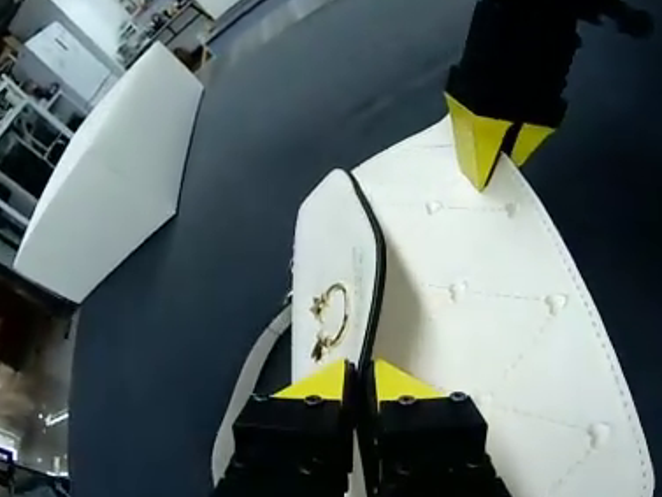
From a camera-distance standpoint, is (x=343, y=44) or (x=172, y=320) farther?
(x=343, y=44)

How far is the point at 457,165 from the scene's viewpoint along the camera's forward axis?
183mm

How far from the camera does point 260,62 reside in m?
0.574

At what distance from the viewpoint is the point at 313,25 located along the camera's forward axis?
0.537m

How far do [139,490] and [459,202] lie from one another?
0.368 metres

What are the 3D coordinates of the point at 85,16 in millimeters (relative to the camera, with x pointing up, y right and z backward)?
(3126, -3501, -3552)

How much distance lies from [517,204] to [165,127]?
517mm

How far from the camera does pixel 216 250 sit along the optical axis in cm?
36.0

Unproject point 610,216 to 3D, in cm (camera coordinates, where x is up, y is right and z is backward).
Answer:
(1.6, 15.6, -16.6)

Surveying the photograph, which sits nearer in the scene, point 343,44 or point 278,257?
point 278,257

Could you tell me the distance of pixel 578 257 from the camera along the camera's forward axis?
0.556 feet

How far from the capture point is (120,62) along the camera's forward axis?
4.124m

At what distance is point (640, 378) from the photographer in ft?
0.403

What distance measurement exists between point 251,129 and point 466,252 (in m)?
0.373

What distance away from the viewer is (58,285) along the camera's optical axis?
50.7 cm

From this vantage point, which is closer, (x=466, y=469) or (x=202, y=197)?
(x=466, y=469)

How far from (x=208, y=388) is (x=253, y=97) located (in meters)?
0.403
